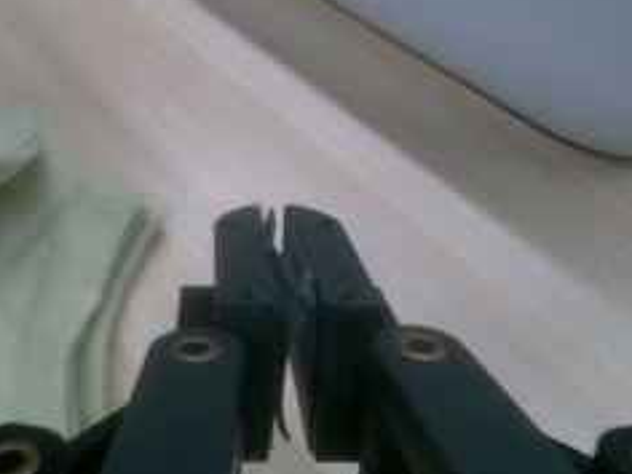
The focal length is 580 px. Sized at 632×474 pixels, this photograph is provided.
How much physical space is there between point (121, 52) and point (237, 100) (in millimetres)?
52

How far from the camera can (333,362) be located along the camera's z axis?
0.071m

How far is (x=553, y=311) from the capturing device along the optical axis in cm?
15.3

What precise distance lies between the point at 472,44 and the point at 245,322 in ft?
0.422

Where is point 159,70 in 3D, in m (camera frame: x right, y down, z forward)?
(-0.055, -0.059, 0.197)

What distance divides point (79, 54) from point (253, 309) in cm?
17.3

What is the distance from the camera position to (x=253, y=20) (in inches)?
8.19

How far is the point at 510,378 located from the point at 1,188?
0.502 feet

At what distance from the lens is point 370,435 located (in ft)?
0.227

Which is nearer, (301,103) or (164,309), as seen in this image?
(164,309)

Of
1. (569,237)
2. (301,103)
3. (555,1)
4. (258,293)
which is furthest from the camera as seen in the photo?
(301,103)

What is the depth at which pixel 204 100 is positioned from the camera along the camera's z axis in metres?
0.189

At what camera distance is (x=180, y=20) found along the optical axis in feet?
0.688

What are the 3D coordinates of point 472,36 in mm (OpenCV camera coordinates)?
(42, -55, 167)

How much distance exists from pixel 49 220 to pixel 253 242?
0.360 feet

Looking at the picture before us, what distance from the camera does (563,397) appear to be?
14.4 cm

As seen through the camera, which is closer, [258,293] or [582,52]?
[258,293]

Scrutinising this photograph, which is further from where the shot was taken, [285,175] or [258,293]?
[285,175]

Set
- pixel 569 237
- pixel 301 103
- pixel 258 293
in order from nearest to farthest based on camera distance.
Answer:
pixel 258 293 → pixel 569 237 → pixel 301 103

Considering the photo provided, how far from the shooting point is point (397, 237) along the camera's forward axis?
16.4 centimetres

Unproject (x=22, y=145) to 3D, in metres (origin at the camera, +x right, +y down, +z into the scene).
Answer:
(-0.093, -0.029, 0.171)

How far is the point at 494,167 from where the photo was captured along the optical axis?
174 mm

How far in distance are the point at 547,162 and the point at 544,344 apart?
54 millimetres
